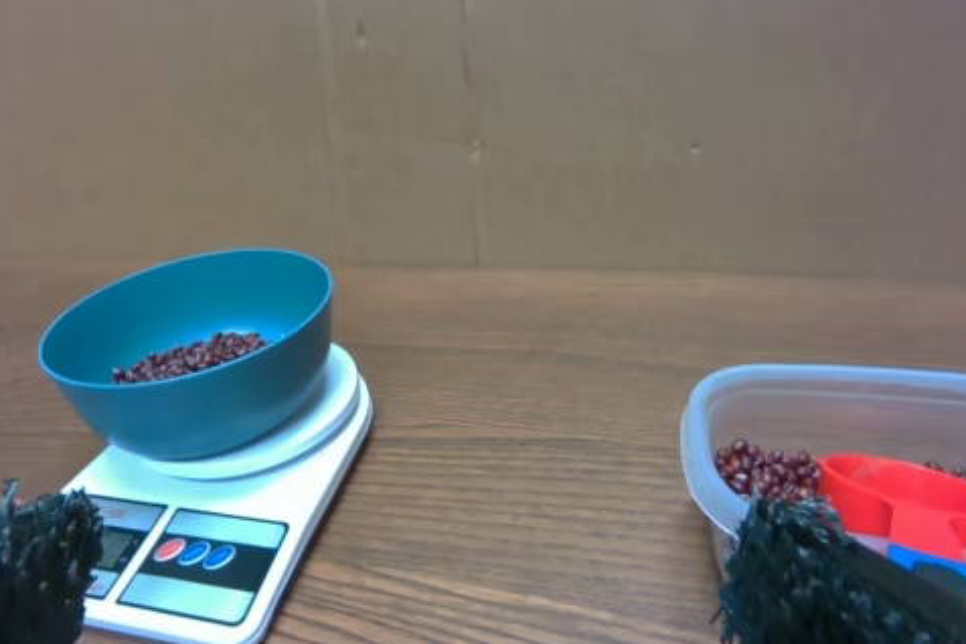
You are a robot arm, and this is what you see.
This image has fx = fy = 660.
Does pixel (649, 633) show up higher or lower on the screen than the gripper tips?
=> lower
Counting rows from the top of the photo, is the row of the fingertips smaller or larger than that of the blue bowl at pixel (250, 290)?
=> larger
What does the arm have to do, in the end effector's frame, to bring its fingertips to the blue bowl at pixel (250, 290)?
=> 0.125 m left, 0.125 m down, 0.354 m forward
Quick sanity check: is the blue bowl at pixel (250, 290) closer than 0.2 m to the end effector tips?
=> no
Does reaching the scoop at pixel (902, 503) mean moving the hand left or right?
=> right
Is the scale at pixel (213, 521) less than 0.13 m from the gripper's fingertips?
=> no
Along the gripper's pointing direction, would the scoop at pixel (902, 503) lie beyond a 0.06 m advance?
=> yes
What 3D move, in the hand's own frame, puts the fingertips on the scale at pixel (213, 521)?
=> 0.108 m left, 0.177 m down, 0.183 m forward
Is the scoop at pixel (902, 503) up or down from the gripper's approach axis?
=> down
